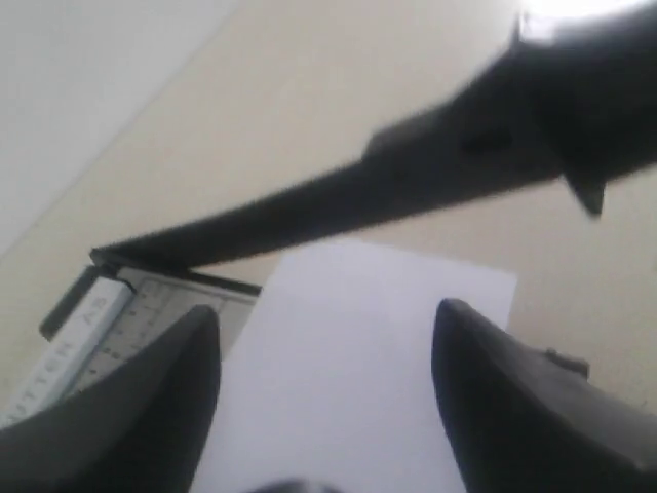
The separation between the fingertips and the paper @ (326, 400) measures 0.087 meters.
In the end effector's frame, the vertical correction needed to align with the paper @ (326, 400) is 0.062 meters down.
